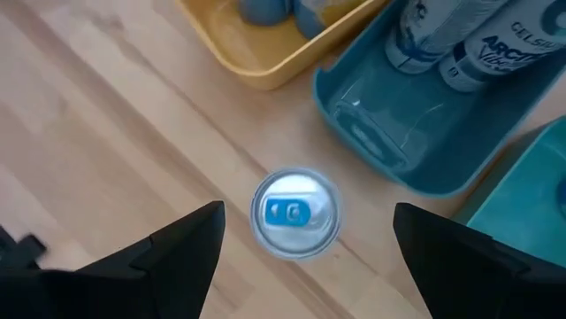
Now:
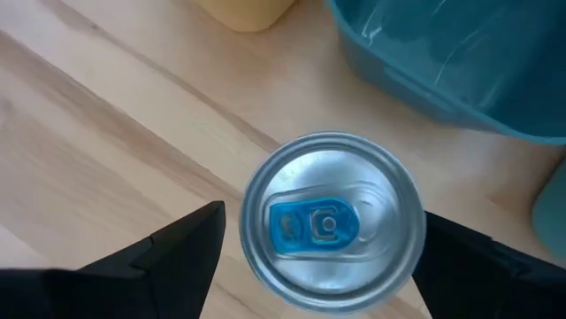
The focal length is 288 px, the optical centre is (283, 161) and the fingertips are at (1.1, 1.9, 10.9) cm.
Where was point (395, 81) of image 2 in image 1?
[350, 143]
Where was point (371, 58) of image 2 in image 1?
[336, 127]
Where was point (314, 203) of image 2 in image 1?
[290, 200]
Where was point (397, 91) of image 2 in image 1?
[353, 150]
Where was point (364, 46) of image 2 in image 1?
[330, 121]
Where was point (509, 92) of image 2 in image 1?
[427, 164]
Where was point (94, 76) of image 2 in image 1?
[137, 96]
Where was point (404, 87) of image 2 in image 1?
[355, 148]
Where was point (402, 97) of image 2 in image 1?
[357, 155]
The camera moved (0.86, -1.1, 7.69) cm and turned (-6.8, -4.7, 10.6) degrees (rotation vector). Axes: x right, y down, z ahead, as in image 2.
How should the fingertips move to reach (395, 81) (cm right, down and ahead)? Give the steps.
Match in image 1: (350, 143)
Lens distortion: small
Without the rotation = (350, 143) rotated by (6.8, 4.7, -10.6) degrees = (369, 93)
Parallax in x = 369 - 395 = -26 px
Pixels from centre = 369 - 283 = 86 px
Depth = (focal length · move right - pixels from centre · move ahead) / parallax = (288 · 0.86 - 86 · 7.69) / (-26) = (247.68 - 661.34) / (-26) = -413.66 / (-26) = 15.9 cm
Right of the camera = (x - centre x) · depth / focal length = (395 - 283) · 15.9 / 288 = 6.2 cm
Down from the camera = (y - centre y) · depth / focal length = (81 - 161) · 15.9 / 288 = -4.4 cm
Offset = (right, down, depth) - fingertips = (6.2, -4.4, 15.9) - (1.1, 1.9, 10.9) = (5.1, -6.3, 5.0) cm
Between the fingers? no
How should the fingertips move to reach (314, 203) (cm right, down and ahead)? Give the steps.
Match in image 1: (290, 200)
Lens distortion: small
Without the rotation = (290, 200) rotated by (6.8, 4.7, -10.6) degrees = (317, 162)
Parallax in y = 162 - 203 = -41 px
Pixels from centre = 162 - 161 = 1 px
Depth = (focal length · move down - pixels from centre · move ahead) / parallax = (288 · (-1.1) - 1 · 7.69) / (-41) = (-316.8 - 7.69) / (-41) = -324.49 / (-41) = 7.9 cm
Right of the camera = (x - centre x) · depth / focal length = (314 - 283) · 7.9 / 288 = 0.9 cm
Down from the camera = (y - centre y) · depth / focal length = (203 - 161) · 7.9 / 288 = 1.2 cm
Offset = (right, down, depth) - fingertips = (0.9, 1.2, 7.9) - (1.1, 1.9, 10.9) = (-0.2, -0.7, -3.0) cm
Between the fingers? maybe
